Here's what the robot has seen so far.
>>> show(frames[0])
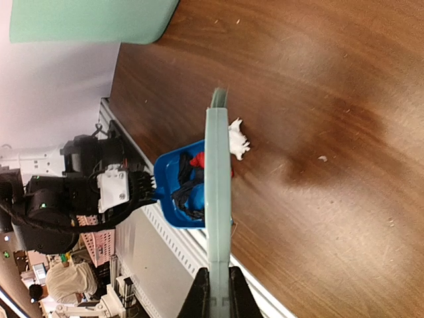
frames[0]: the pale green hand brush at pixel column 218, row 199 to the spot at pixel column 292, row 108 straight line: 0.172 m
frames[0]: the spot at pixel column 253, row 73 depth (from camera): 0.247 m
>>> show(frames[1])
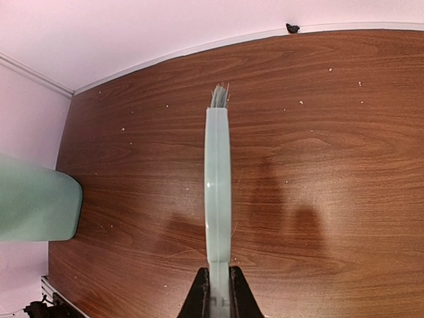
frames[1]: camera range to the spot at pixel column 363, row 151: 0.294 m
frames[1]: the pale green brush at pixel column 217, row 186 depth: 0.085 m
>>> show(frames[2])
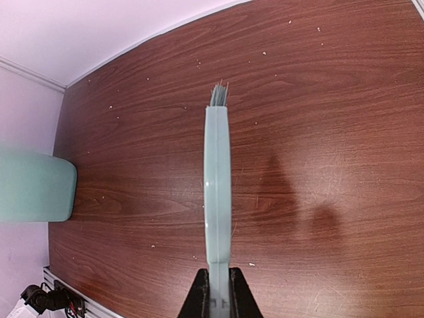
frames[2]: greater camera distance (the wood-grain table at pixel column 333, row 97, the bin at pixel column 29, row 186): the bin
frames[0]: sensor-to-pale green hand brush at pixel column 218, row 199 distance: 0.084 m
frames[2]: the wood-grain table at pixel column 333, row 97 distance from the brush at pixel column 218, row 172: 0.303 m
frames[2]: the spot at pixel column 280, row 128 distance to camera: 0.341 m
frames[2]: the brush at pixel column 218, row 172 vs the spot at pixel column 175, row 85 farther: the spot at pixel column 175, row 85
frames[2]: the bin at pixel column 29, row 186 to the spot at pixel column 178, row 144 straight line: 0.400 m
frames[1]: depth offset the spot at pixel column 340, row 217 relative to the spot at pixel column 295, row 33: -0.107 m
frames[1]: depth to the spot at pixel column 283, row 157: 0.347 m
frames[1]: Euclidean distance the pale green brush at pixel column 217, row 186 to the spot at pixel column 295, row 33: 0.441 m
